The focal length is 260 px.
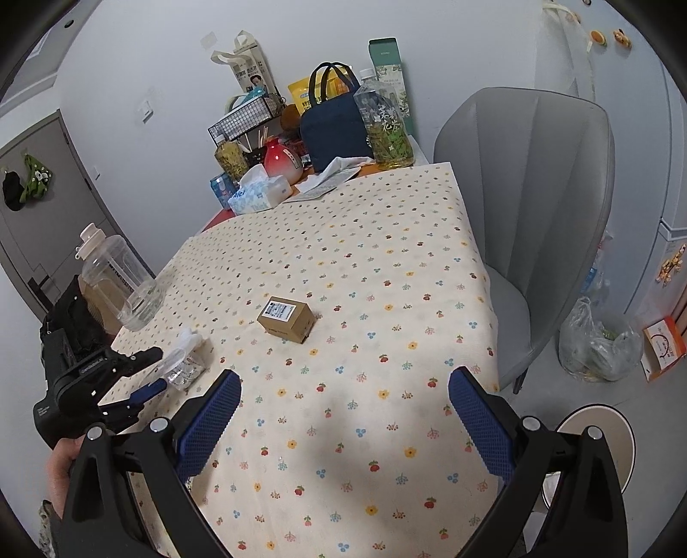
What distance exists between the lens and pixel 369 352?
0.217 meters

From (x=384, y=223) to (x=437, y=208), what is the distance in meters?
0.081

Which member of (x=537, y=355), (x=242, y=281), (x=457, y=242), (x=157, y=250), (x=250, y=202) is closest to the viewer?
(x=457, y=242)

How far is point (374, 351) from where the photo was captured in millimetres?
216

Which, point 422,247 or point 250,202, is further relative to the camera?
point 250,202

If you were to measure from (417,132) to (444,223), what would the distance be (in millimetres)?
682

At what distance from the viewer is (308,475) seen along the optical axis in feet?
0.507

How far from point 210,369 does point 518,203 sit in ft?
2.104

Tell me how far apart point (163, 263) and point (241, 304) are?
157.3cm

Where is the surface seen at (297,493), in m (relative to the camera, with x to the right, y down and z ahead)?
(-0.032, 0.141, 0.146)

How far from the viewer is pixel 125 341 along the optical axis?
400 millimetres

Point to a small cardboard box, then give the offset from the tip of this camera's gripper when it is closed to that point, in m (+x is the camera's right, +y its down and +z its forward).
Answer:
(287, 318), offset (-0.053, -0.014, 0.109)

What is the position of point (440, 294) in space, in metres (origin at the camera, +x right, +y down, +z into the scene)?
(0.090, 0.000, 0.235)

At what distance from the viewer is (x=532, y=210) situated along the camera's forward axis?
42.4 cm

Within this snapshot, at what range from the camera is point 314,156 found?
1.961ft

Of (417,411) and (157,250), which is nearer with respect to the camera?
(417,411)

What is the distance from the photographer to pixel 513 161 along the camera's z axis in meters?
0.431

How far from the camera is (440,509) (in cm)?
11.2
